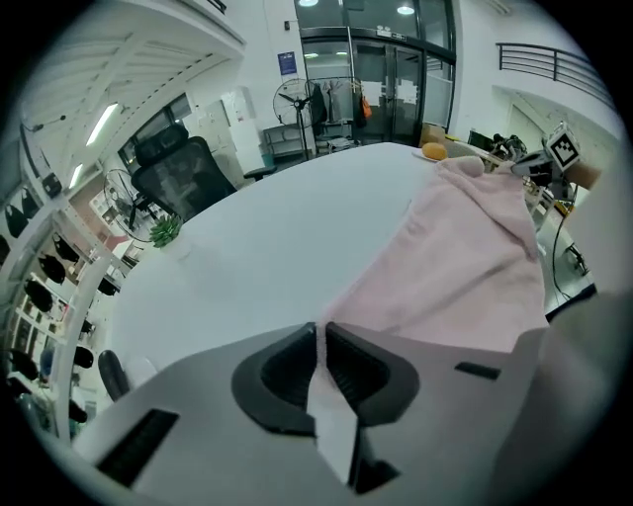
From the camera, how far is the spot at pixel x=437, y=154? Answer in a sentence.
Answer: That's 37.3 centimeters.
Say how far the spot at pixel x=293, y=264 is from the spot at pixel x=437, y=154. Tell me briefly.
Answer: roughly 59.5 centimeters
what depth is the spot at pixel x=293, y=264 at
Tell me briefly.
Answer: 19.8 centimeters or so.
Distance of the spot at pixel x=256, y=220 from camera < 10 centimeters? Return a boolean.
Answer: false
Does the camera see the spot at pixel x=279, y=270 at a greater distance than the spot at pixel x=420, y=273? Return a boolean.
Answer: true
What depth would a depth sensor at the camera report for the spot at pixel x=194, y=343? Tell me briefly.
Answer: 13.6 centimeters or so.
